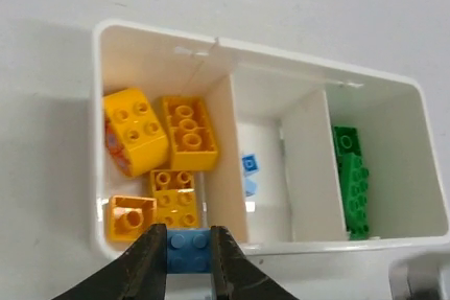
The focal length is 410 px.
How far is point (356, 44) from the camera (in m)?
0.475
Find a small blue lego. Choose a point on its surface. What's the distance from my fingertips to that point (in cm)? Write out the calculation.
Where the fingertips would meet: at (195, 234), depth ~ 14.9 cm
Small blue lego: at (189, 251), depth ~ 15.2 cm
Forward = object depth - fingertip depth = 15.2 - 14.9 = 0.3 cm
Right of the fingertips ~ -0.2 cm
Down from the fingertips ~ 0.7 cm
Distance = sqrt(forward**2 + right**2 + down**2) = sqrt(0.3**2 + (-0.2)**2 + 0.7**2) = 0.8 cm
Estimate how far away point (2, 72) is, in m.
0.295
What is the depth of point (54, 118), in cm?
30.3
